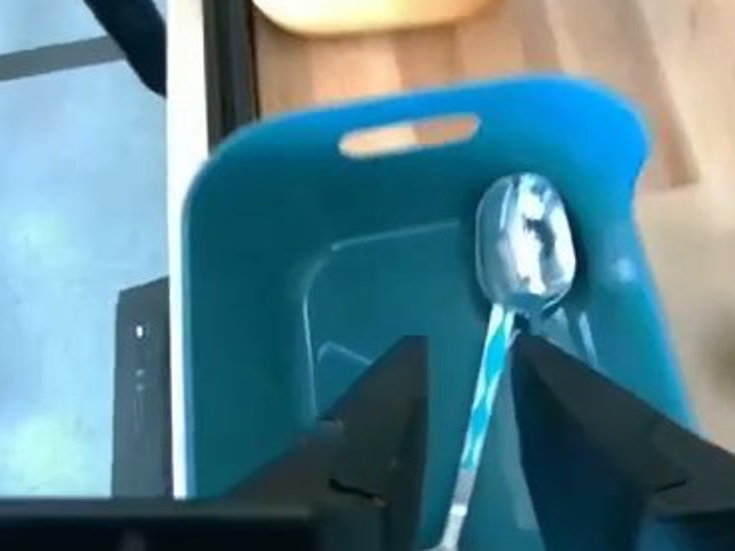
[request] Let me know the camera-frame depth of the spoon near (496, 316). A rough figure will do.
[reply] 25 centimetres
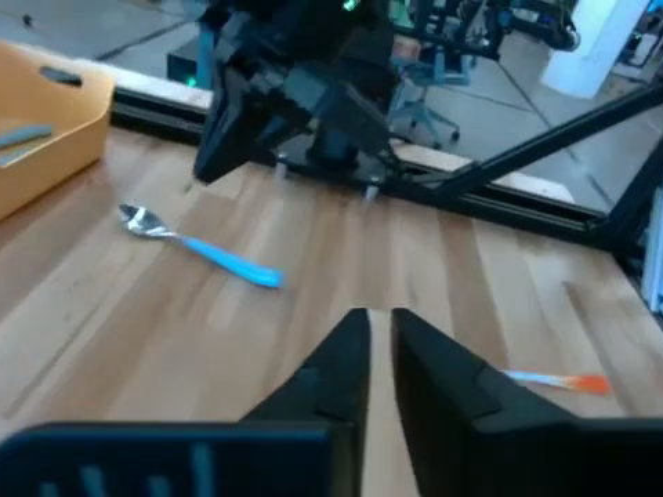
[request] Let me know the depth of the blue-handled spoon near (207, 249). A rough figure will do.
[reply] 38 centimetres
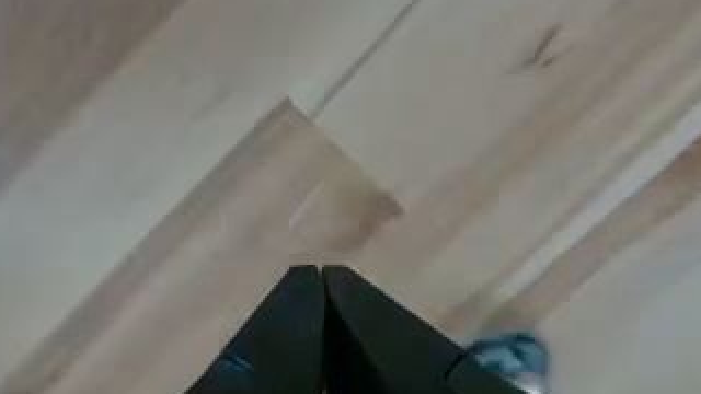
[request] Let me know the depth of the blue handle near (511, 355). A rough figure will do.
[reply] 21 centimetres
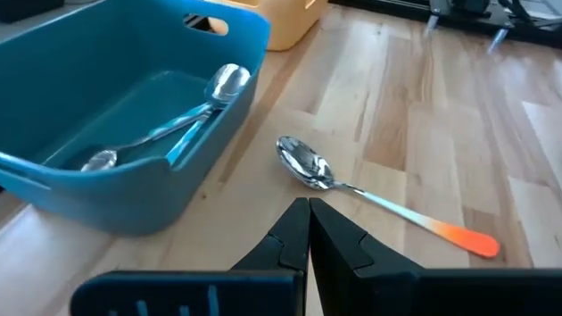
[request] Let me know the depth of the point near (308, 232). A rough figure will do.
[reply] 8 centimetres
